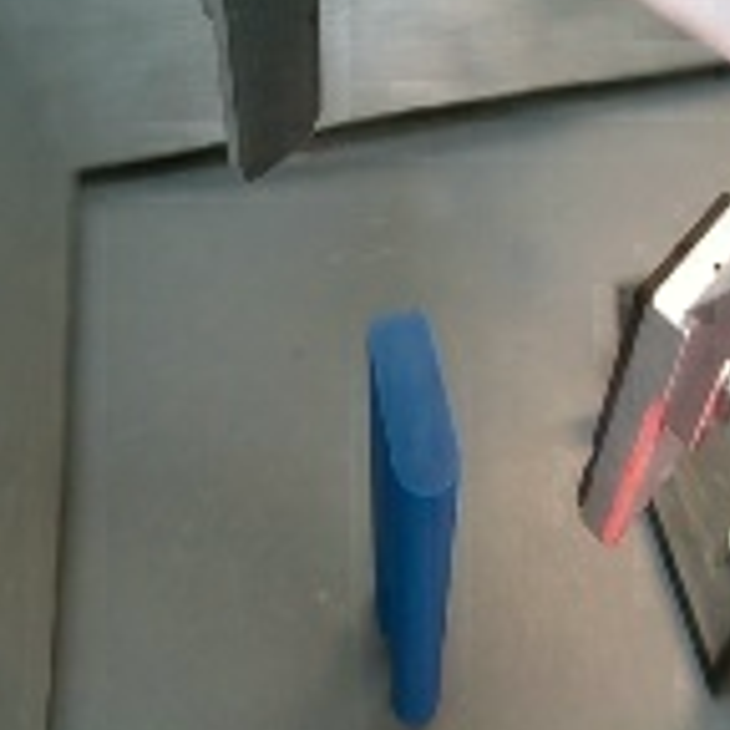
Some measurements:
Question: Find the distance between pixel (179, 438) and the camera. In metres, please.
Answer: Depth: 0.300 metres.

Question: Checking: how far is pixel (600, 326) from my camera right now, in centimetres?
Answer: 32.3 centimetres, roughly.

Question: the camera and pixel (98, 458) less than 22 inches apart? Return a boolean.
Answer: true

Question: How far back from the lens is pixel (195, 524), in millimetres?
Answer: I'd say 281 millimetres.

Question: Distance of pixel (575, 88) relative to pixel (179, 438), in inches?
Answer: approx 8.9 inches

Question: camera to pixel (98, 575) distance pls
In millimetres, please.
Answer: That's 272 millimetres.

